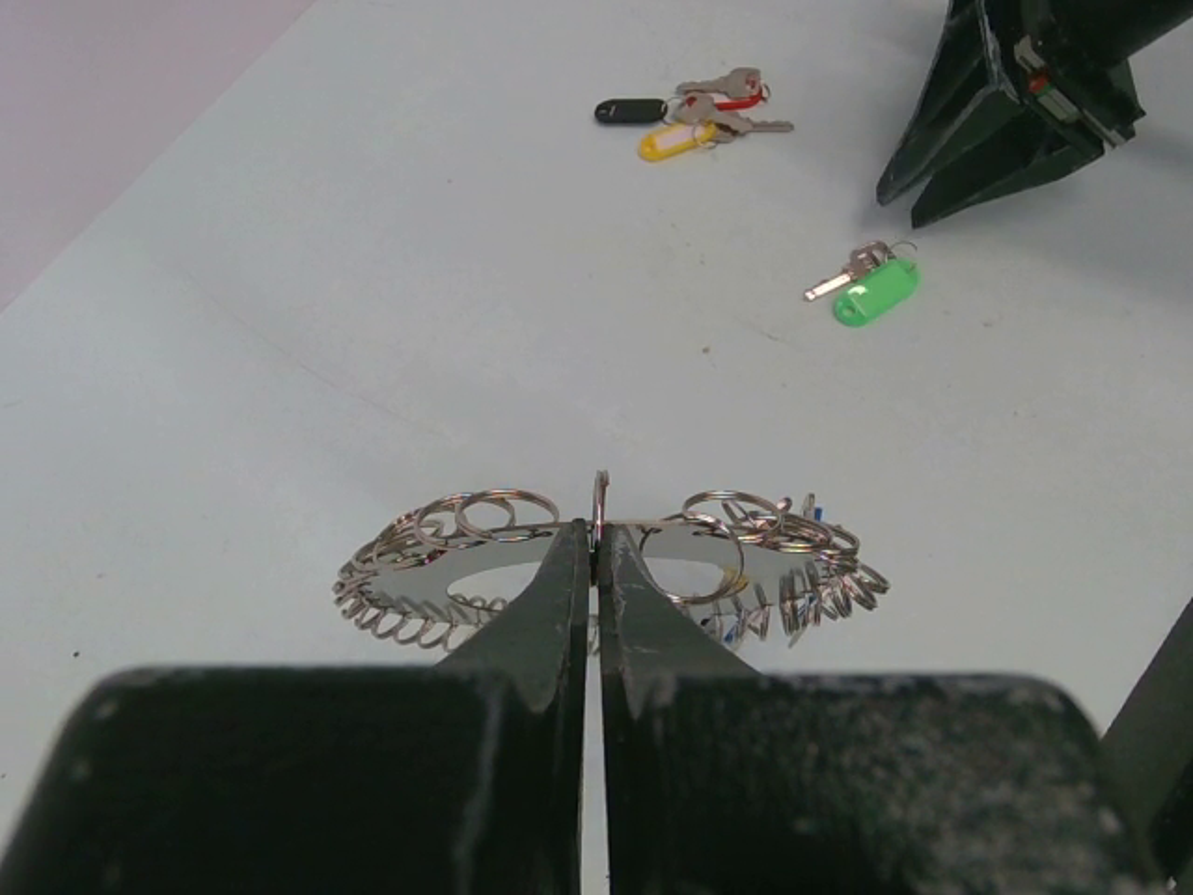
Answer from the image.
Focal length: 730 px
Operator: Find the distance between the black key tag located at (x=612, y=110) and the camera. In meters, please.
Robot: 0.471 m
